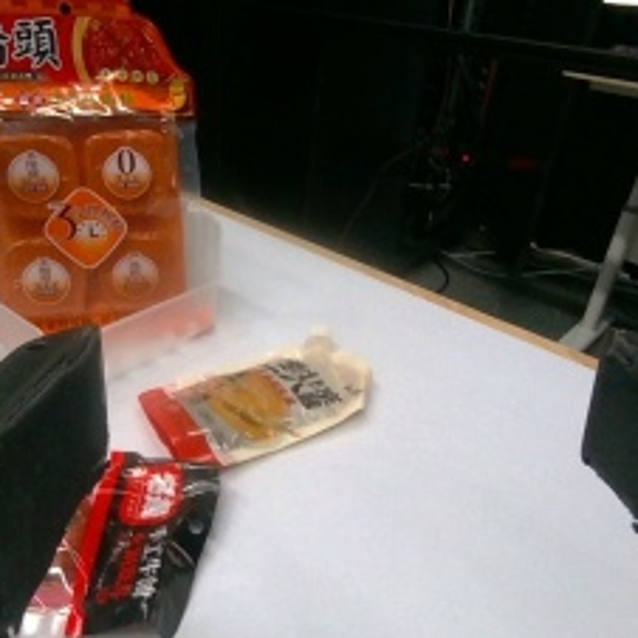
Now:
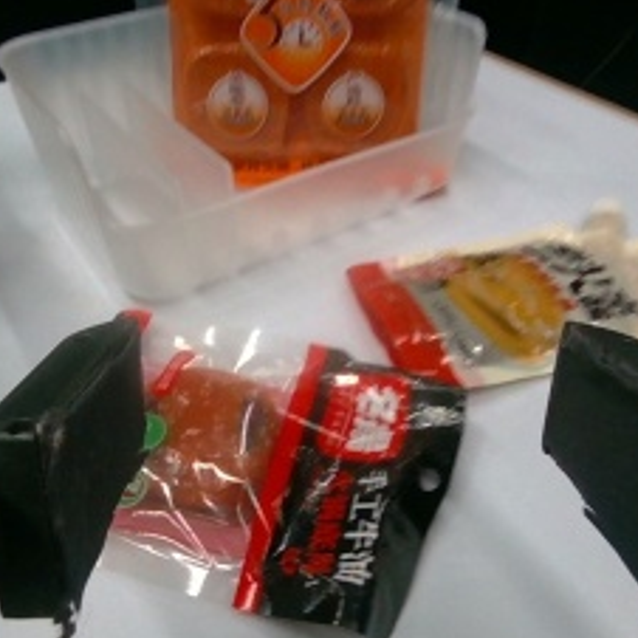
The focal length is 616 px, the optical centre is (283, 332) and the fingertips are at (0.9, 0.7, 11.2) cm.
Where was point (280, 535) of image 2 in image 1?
[95, 580]
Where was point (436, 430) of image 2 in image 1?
[203, 495]
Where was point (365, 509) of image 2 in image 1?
[152, 551]
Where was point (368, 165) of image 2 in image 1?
[149, 317]
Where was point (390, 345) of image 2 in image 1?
[170, 444]
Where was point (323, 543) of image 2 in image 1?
[125, 578]
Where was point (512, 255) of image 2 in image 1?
[255, 371]
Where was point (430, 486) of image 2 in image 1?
[196, 530]
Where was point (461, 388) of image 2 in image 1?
[220, 466]
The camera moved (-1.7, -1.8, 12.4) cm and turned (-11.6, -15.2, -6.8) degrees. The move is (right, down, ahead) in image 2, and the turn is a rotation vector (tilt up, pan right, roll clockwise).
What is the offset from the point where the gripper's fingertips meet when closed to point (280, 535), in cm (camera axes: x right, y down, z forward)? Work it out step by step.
Same point in image 1: (95, 580)
Lens distortion: small
Corrected for the turn = (95, 580) rotated by (11.6, 15.2, 6.8) degrees = (251, 424)
Disparity in y = 424 - 535 = -111 px
Pixels from centre = 424 - 332 = 92 px
Depth = (focal length * move down - pixels from centre * move ahead) / disparity = (616 * (-1.8) - 92 * 12.4) / (-111) = (-1108.8 - 1140.8) / (-111) = -2249.6 / (-111) = 20.3 cm
Right of the camera = (x - centre x) * depth / focal length = (280 - 283) * 20.3 / 616 = -0.1 cm
Down from the camera = (y - centre y) * depth / focal length = (535 - 332) * 20.3 / 616 = 6.7 cm
From the fingertips = (right, down, depth) - fingertips = (-0.1, 6.7, 20.3) - (0.9, 0.7, 11.2) = (-1.0, 6.0, 9.1) cm
Between the fingers? no
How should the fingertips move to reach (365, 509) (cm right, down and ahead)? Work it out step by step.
Same point in image 1: (152, 551)
Lens distortion: small
Corrected for the turn = (152, 551) rotated by (11.6, 15.2, 6.8) degrees = (304, 408)
Disparity in y = 408 - 509 = -101 px
Pixels from centre = 408 - 332 = 76 px
Depth = (focal length * move down - pixels from centre * move ahead) / disparity = (616 * (-1.8) - 76 * 12.4) / (-101) = (-1108.8 - 942.4) / (-101) = -2051.2 / (-101) = 20.3 cm
Right of the camera = (x - centre x) * depth / focal length = (365 - 283) * 20.3 / 616 = 2.7 cm
Down from the camera = (y - centre y) * depth / focal length = (509 - 332) * 20.3 / 616 = 5.8 cm
From the fingertips = (right, down, depth) - fingertips = (2.7, 5.8, 20.3) - (0.9, 0.7, 11.2) = (1.8, 5.1, 9.1) cm
Between the fingers? no
